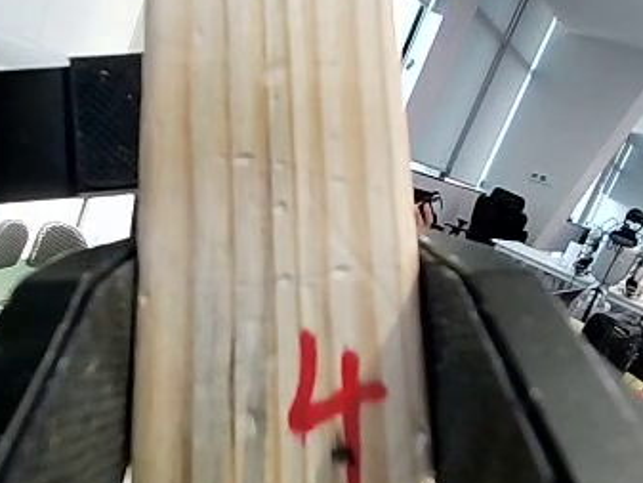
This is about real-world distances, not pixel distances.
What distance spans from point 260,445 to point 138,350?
0.02 meters

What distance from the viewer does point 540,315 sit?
0.07 meters

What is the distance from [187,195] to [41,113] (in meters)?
0.07

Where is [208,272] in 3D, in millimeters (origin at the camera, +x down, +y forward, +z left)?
(4, 83, 16)

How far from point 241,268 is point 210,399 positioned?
0.02 meters

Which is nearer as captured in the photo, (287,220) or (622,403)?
(622,403)

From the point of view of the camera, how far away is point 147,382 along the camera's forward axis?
0.08 metres

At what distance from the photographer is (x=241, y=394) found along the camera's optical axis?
8.1 cm

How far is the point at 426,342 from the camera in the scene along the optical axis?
8.6 centimetres

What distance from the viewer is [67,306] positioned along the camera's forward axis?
2.72 inches

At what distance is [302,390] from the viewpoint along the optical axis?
8.2 cm

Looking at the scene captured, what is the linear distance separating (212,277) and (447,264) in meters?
0.03

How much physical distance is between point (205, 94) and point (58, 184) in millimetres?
66

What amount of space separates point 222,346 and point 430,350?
3.0 cm

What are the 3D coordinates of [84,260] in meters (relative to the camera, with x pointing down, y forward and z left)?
(0.003, 0.079, 0.033)

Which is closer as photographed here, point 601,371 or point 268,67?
point 601,371

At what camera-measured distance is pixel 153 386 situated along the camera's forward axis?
0.08 m

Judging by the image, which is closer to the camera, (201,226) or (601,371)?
(601,371)

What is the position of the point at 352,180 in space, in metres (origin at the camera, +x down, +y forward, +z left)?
(-0.009, 0.087, -0.005)

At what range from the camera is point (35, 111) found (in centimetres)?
13.1

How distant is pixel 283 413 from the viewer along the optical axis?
82 mm
